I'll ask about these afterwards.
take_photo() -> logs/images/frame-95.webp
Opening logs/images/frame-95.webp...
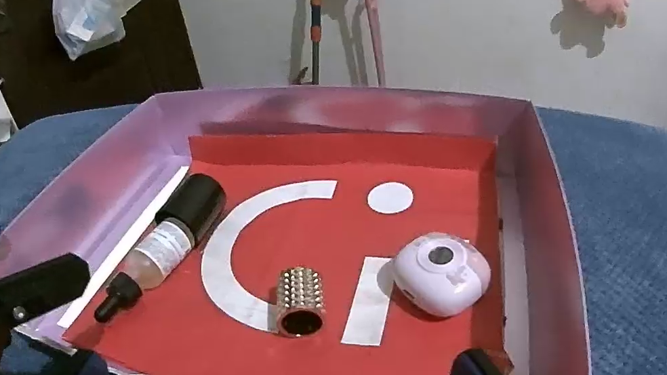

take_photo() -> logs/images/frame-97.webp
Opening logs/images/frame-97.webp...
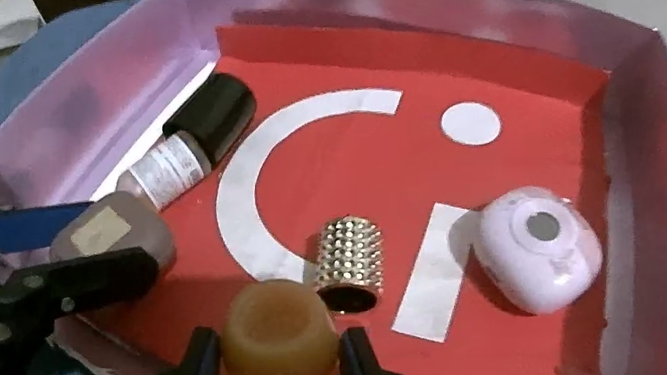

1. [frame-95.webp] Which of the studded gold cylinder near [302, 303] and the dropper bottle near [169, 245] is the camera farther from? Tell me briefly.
The dropper bottle, it's more distant.
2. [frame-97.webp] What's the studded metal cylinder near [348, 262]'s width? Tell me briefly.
About 26 millimeters, judging by the image.
